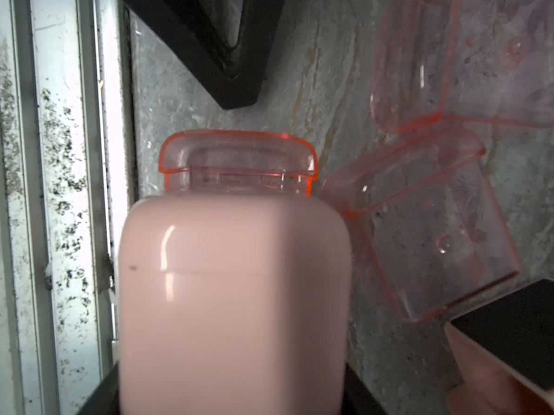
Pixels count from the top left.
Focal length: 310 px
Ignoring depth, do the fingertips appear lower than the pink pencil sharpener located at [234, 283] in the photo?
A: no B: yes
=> B
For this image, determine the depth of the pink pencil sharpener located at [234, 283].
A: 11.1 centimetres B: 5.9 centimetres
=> B
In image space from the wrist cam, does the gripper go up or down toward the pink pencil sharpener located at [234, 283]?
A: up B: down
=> A
